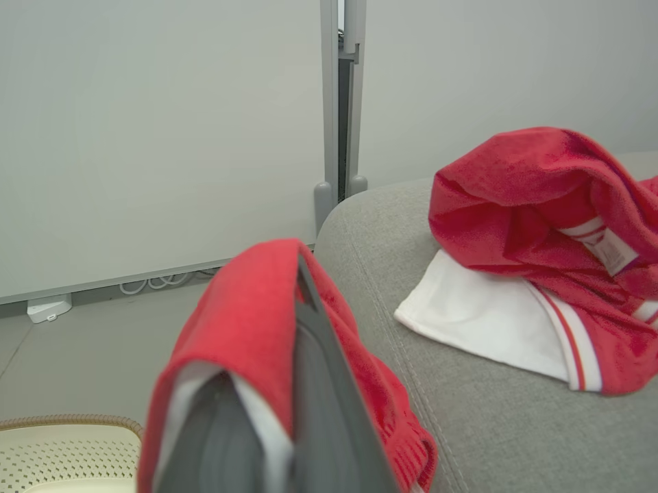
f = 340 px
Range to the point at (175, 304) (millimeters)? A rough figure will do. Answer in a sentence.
I'd say 766 millimetres.

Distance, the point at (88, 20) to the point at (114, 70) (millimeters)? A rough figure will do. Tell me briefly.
Looks like 75 millimetres.

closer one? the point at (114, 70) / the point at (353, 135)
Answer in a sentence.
The point at (114, 70) is nearer.

